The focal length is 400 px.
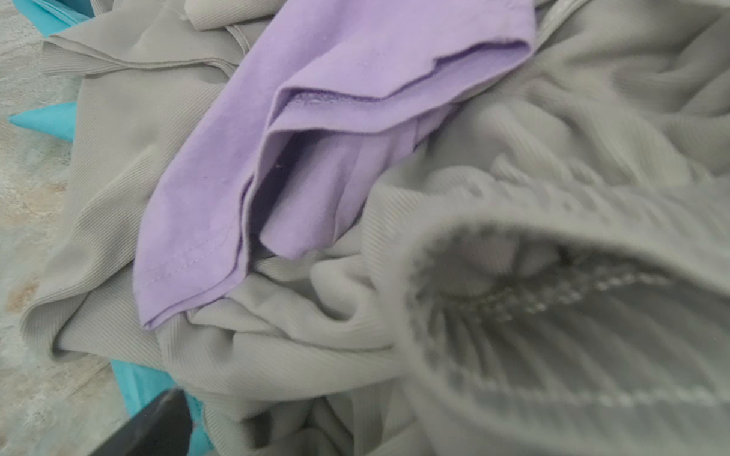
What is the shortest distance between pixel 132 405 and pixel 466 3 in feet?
0.590

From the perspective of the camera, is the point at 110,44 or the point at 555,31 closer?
the point at 555,31

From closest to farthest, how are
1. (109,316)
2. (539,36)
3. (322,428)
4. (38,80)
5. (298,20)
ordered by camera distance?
(539,36)
(322,428)
(298,20)
(109,316)
(38,80)

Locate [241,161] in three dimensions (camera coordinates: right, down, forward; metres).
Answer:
(-0.049, -0.025, 0.161)

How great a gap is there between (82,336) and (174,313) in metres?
0.042

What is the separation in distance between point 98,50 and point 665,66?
0.694ft

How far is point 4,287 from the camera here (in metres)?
0.198

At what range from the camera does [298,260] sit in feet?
0.459

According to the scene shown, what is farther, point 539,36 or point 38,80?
point 38,80

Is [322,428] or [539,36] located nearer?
[539,36]

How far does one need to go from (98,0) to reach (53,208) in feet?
0.354

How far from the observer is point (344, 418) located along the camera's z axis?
0.132m

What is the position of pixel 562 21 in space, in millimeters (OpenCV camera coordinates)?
(56, -55, 107)

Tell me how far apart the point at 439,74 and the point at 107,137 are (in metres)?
0.157

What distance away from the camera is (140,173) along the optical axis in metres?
0.177

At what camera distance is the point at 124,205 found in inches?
7.11

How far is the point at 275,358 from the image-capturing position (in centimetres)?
11.8

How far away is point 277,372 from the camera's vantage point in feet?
0.386

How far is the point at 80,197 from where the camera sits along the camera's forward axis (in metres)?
0.185

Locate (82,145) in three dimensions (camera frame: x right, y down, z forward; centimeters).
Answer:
(-13.3, -3.8, 19.3)

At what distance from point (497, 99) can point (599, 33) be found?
30 millimetres

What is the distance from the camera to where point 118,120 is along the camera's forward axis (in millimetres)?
183

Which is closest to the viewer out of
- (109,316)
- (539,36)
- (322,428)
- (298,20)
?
(539,36)
